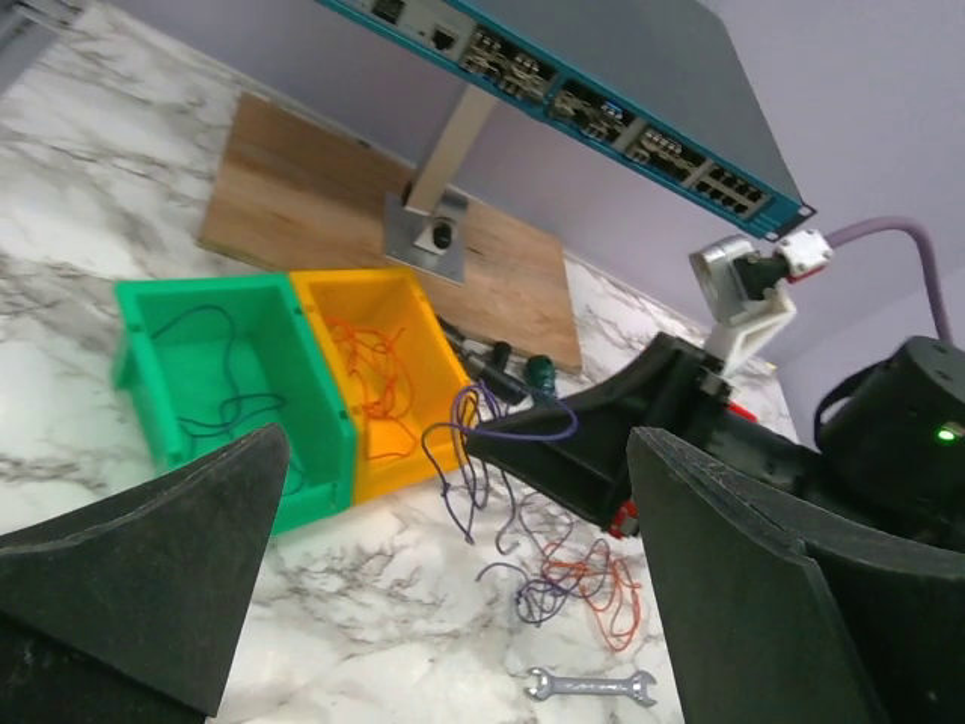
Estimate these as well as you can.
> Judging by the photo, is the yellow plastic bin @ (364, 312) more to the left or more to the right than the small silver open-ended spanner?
Left
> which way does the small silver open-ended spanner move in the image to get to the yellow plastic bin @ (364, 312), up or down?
Up
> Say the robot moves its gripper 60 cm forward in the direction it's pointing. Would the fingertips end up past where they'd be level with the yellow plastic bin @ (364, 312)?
Yes
